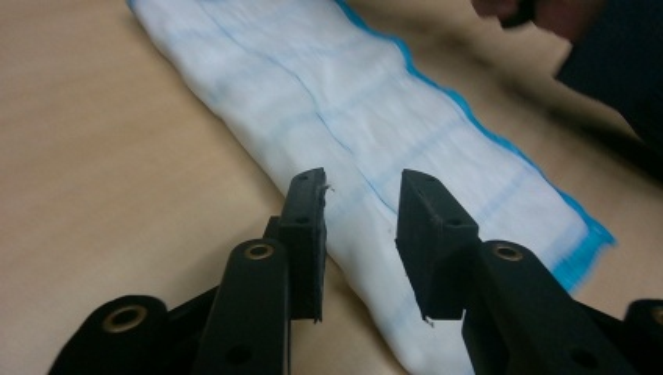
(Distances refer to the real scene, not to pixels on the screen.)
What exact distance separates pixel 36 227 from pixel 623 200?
11.69 inches

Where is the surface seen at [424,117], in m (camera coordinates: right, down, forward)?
(0.057, -0.043, 0.207)

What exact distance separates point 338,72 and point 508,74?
0.452 feet

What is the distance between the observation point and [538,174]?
0.194 m

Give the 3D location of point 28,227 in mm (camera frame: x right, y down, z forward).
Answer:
(-116, 15, 129)

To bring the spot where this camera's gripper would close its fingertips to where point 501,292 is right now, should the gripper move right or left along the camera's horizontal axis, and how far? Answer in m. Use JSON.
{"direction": "right", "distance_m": 0.020}

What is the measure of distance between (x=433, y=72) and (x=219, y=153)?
16.0 cm

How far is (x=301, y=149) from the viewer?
0.156 metres

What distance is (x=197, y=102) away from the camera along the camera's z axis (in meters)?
0.181

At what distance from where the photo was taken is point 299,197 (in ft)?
0.281

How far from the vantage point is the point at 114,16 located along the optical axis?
20.7 cm

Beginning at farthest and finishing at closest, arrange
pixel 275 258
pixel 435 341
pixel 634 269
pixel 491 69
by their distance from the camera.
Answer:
pixel 491 69 > pixel 634 269 > pixel 435 341 > pixel 275 258

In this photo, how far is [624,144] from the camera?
0.234 m

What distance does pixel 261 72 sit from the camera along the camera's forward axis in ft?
0.606

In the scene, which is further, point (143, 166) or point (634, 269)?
point (634, 269)

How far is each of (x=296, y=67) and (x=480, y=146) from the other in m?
0.119

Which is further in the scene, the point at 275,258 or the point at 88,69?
the point at 88,69

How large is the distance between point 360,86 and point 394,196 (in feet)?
0.268

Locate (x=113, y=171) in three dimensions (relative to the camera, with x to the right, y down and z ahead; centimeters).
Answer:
(-9.6, -0.7, 14.9)

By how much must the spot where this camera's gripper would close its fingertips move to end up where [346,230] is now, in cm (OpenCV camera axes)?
(-0.3, 1.0, 2.8)

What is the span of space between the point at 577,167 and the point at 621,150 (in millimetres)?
50

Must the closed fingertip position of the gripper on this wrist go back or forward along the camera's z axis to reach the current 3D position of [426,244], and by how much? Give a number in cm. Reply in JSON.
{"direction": "back", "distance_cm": 3.3}

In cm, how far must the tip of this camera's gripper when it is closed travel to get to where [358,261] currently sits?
3.1

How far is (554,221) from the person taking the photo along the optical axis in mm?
179

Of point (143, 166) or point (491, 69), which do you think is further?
point (491, 69)

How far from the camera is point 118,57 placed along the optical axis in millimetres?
188

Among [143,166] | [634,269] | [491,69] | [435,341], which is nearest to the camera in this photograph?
[435,341]
